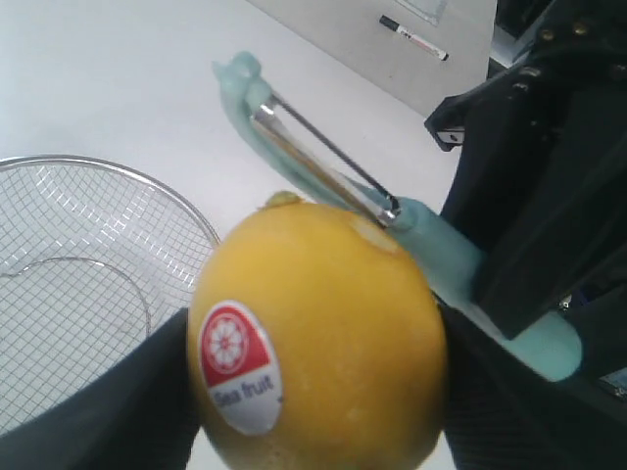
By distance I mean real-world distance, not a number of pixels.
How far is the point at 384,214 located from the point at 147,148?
35.7cm

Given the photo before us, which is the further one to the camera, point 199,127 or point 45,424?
point 199,127

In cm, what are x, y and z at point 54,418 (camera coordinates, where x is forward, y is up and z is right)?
(7.1, -3.0, -3.8)

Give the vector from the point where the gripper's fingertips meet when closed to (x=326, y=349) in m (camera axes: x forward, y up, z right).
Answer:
(-0.039, 0.009, 0.001)

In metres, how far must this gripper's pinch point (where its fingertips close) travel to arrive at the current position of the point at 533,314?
0.063

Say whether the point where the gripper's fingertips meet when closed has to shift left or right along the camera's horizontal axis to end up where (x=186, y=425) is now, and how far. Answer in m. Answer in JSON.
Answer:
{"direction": "left", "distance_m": 0.028}

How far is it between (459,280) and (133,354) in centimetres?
9.3

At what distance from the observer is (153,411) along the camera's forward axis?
0.268 ft

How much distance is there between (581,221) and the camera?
13.0 centimetres

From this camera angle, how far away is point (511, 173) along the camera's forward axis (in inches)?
6.52

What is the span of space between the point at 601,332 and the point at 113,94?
1.777 ft

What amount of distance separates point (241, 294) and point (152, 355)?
22mm

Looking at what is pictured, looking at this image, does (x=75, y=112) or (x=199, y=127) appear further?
(x=199, y=127)

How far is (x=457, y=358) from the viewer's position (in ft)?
0.318

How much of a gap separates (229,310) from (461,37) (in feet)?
3.350

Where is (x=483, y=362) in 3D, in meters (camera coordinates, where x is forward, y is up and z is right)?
(0.088, -0.027, 0.031)

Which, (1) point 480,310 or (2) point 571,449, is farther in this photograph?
(1) point 480,310

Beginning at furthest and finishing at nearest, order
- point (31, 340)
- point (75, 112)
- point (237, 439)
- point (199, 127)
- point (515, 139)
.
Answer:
point (199, 127)
point (75, 112)
point (31, 340)
point (515, 139)
point (237, 439)

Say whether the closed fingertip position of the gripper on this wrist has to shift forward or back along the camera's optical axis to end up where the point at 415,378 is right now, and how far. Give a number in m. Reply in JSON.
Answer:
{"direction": "back", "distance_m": 0.034}

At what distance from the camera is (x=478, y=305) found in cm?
13.9

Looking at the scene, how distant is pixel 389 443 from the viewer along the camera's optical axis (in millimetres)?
83

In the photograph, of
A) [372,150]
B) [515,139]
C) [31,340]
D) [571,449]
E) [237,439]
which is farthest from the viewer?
[372,150]

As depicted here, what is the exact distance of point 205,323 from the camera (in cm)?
8.8

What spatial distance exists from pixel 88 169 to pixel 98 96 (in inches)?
5.82

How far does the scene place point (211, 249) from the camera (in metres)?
0.342

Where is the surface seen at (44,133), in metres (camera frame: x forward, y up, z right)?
(0.407, 0.066, -0.223)

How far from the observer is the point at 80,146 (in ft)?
1.362
